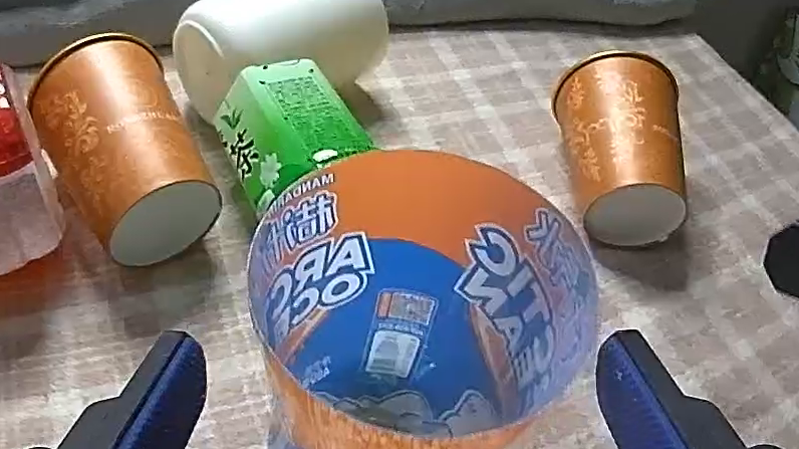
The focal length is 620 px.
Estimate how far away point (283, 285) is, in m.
0.120
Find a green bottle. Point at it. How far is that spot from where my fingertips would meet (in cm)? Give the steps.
Where the fingertips would meet: at (401, 337), depth: about 13.1 cm
Green bottle: at (289, 136), depth: about 23.7 cm
Ahead = object depth - fingertip depth = 23.7 - 13.1 = 10.6 cm
Right of the fingertips: about -4.3 cm
Down from the fingertips: about -5.0 cm
Distance = sqrt(ahead^2 + right^2 + down^2) = sqrt(10.6^2 + (-4.3)^2 + (-5.0)^2) = 12.5 cm
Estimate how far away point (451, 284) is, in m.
0.115
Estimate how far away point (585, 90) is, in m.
0.308
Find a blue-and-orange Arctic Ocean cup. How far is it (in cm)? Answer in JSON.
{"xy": [420, 362], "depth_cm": 11.1}
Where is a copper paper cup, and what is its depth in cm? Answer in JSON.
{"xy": [123, 151], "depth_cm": 21.9}
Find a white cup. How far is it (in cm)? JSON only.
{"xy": [284, 35], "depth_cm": 28.3}
